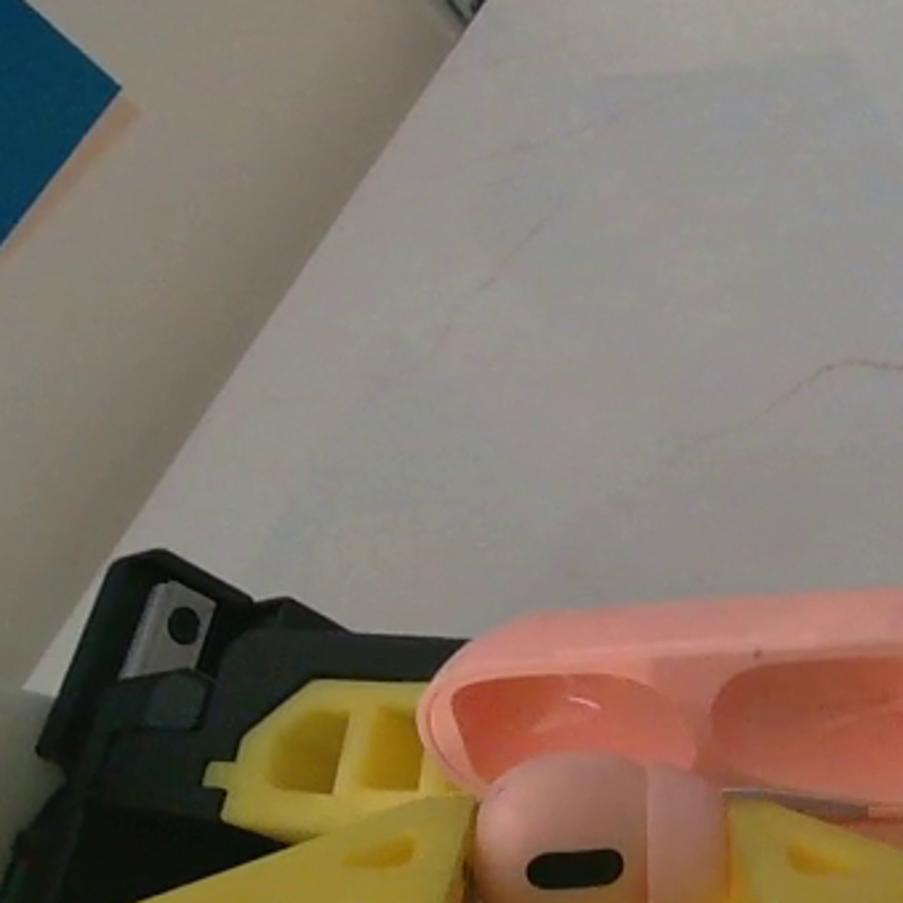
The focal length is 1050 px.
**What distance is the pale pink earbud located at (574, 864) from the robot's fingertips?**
about 0.014 m

